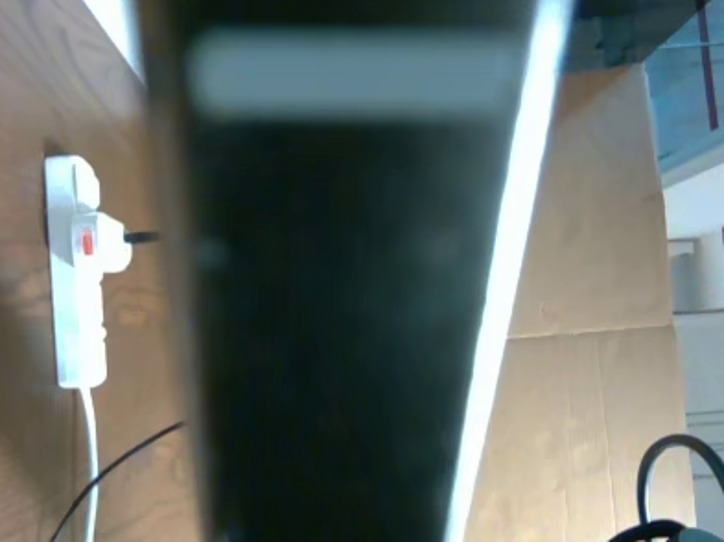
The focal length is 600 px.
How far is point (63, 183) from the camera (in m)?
0.526
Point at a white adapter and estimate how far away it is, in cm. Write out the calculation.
Pixel: (87, 235)
Edges: (84, 159), (99, 384)
Size in the image = √((99 − 84)² + (384 − 159)²) = 225 px
True size ≈ 20.6 cm
Distance = focal length × true size ÷ size in the image = 600 × 20.6 ÷ 225 = 54.9 cm
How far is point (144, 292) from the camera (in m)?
0.802
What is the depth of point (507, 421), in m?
0.935
